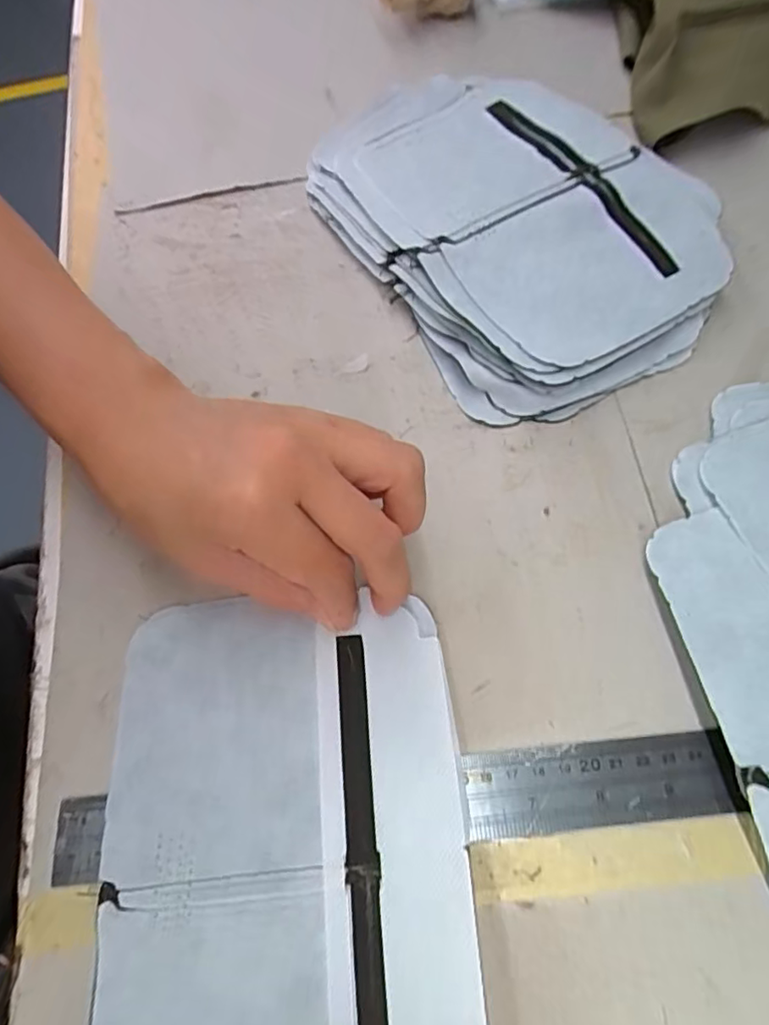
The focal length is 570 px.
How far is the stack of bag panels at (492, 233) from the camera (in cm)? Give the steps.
Edge pixels: (425, 80), (645, 377)
Physical span ≈ 20.5 cm
Apparent span = √((645 − 425)² + (377 − 80)²) = 370 px
Depth = focal length × physical span / apparent span = 570 × 20.5 / 370 = 31.6 cm
